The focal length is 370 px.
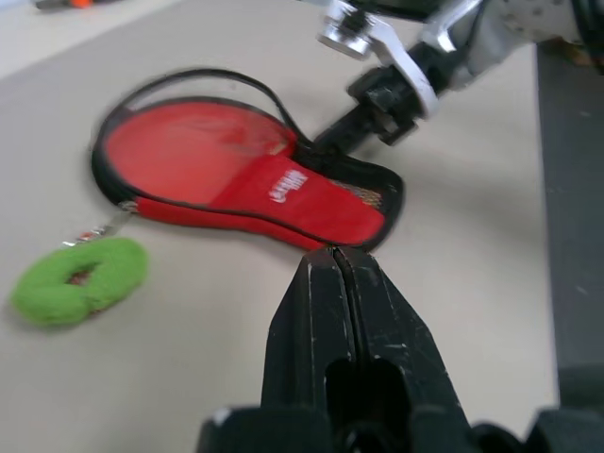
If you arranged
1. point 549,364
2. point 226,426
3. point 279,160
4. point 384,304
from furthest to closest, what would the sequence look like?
point 279,160, point 549,364, point 384,304, point 226,426

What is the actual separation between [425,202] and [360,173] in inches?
2.27

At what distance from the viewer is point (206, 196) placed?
0.934 ft

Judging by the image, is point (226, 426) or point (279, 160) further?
point (279, 160)

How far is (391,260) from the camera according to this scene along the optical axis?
0.265 metres

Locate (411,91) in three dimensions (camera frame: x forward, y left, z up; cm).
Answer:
(27.0, -7.9, 10.0)

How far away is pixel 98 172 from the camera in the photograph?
11.72 inches

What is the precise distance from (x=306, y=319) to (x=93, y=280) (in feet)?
0.648

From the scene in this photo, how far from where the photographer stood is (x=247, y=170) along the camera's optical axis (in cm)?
30.1

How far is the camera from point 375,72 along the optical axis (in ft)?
0.907

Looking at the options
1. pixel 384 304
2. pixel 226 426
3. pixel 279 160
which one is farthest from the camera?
pixel 279 160

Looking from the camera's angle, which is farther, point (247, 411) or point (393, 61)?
point (393, 61)

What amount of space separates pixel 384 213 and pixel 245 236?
4.04 inches

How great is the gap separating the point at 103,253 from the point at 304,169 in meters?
0.151

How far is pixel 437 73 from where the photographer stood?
0.279 metres

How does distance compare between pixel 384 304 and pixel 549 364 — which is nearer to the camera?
pixel 384 304

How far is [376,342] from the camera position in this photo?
6.1 cm

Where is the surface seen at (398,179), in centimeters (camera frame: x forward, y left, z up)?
(29.9, -7.7, 3.9)

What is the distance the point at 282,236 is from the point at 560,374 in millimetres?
187

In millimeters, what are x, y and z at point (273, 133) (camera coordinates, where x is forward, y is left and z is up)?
(342, 27, 87)

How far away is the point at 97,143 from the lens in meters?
0.316

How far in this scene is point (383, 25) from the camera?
0.261 meters
